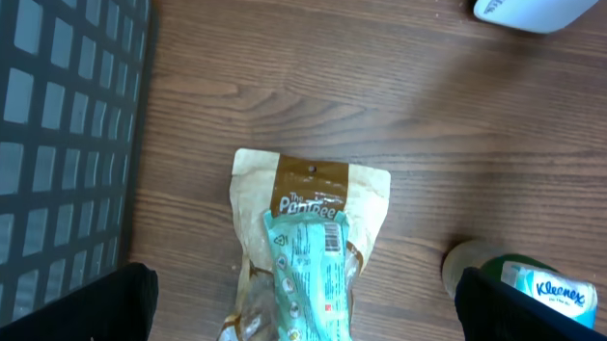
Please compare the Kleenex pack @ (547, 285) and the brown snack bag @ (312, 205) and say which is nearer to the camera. The Kleenex pack
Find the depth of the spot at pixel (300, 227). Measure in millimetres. 266 millimetres
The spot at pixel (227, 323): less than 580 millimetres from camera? Yes
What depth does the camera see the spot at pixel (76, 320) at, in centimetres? 6.6 centimetres
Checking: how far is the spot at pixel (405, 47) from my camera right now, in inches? 12.4 inches
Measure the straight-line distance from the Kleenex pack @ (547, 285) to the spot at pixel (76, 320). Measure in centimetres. 25.2 centimetres
